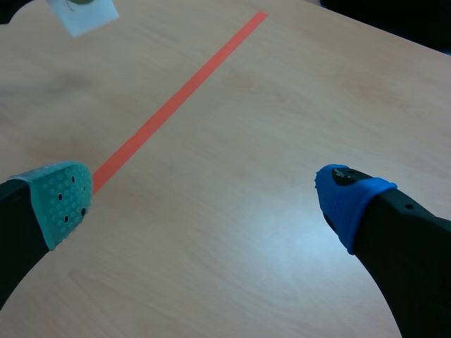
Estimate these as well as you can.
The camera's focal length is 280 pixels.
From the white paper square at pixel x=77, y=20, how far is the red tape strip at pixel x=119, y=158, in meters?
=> 0.169 meters.
